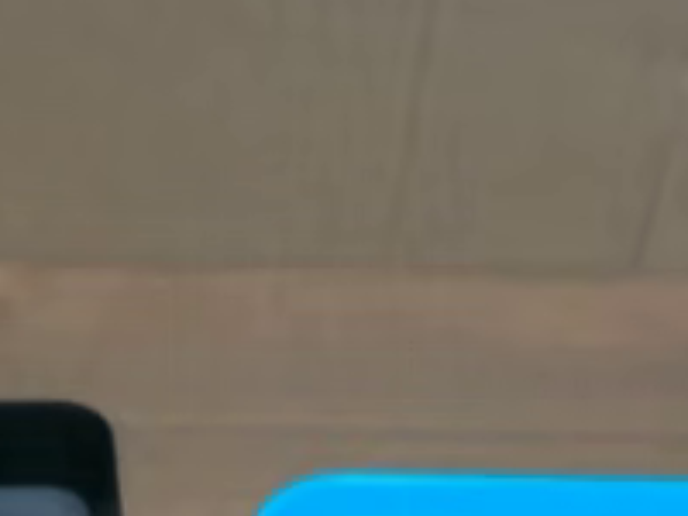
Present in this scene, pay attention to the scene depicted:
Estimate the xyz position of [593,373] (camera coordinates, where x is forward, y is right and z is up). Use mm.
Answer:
(622, 123, -61)

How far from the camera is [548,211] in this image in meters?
0.710

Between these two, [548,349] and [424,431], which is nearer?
[424,431]

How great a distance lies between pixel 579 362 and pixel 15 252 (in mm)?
322

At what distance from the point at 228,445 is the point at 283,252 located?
0.193 metres

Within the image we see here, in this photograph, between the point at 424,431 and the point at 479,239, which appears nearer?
the point at 424,431

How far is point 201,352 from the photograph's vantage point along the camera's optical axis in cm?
59.1

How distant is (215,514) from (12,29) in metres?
0.295

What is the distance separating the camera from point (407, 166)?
68.1 cm

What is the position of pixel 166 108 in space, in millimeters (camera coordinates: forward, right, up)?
(637, -101, 85)

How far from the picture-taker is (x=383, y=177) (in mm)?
680

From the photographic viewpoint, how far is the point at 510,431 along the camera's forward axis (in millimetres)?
565

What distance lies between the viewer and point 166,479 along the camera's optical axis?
49.1cm

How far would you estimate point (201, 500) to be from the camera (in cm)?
48.3

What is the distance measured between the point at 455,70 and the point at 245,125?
117mm

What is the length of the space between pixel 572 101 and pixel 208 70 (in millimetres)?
204

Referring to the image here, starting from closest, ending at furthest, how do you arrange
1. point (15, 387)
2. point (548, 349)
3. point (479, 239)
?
1. point (15, 387)
2. point (548, 349)
3. point (479, 239)

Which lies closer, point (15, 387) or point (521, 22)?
point (15, 387)

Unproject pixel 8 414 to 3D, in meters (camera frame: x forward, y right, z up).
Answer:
(0.446, -0.138, -0.064)

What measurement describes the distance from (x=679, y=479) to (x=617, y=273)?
0.231 meters

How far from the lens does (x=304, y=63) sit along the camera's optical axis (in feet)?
2.104

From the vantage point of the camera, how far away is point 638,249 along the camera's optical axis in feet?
2.400

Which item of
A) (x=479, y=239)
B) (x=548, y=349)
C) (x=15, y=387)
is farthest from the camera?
(x=479, y=239)
